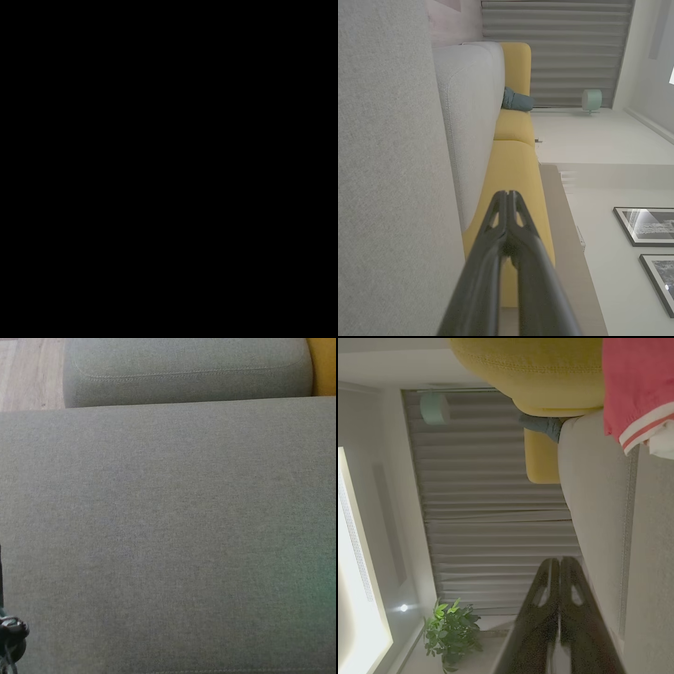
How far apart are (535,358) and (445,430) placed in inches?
134.68

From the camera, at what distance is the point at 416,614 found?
440.1cm

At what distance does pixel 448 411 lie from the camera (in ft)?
10.78

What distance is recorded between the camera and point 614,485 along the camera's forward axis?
626 millimetres

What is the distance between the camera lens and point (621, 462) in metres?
0.59

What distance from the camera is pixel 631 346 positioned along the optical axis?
166 millimetres

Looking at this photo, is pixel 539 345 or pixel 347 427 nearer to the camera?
pixel 539 345

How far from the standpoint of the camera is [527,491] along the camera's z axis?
3.85m

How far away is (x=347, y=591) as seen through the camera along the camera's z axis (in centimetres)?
320.7

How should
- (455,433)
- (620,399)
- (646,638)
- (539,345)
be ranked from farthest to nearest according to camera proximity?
(455,433) > (539,345) > (646,638) > (620,399)

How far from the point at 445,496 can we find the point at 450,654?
1880 millimetres

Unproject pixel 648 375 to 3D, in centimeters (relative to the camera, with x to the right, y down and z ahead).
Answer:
(7.8, -7.2, 16.6)

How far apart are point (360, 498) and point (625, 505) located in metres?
3.25

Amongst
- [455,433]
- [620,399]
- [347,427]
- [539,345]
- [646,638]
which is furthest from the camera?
[455,433]

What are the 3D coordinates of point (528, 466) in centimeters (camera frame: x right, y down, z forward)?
(21.7, -35.6, 288.3)

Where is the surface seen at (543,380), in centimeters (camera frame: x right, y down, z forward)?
(6.5, -20.8, 53.3)

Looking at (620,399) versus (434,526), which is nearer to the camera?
(620,399)

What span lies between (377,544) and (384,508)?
44.7cm

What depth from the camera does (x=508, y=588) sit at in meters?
4.25

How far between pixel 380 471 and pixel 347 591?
1360mm

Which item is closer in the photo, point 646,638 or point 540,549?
point 646,638

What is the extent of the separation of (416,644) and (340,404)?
282.0cm

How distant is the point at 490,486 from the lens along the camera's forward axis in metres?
3.88
